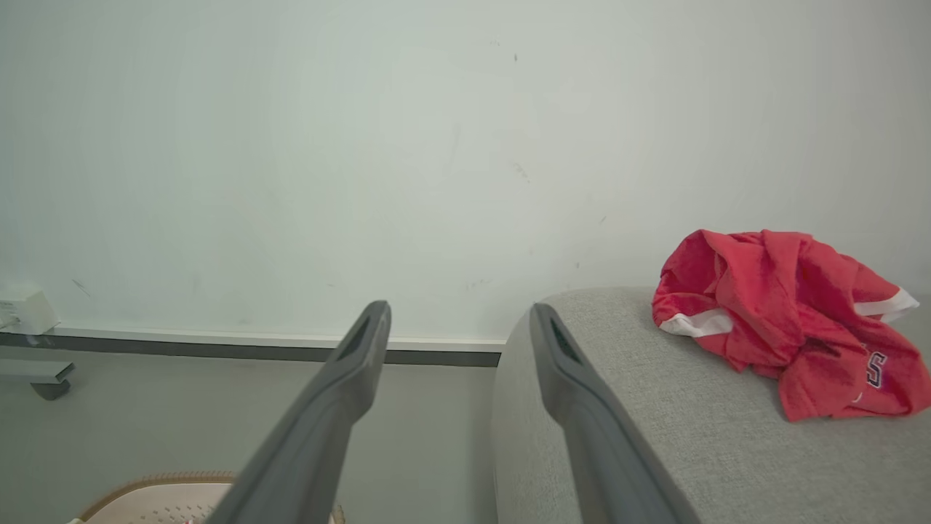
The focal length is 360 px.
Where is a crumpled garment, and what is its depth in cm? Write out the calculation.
Location: (785, 320)
Endpoints: (770, 378), (847, 256)
Apparent size = sqrt((847 - 770)^2 + (378 - 256)^2) = 144 px
True size: about 10.3 cm
Depth = focal length * true size / apparent size = 360 * 10.3 / 144 = 25.8 cm
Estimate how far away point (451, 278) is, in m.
0.70
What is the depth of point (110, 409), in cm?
66.4
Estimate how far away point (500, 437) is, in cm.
43.0
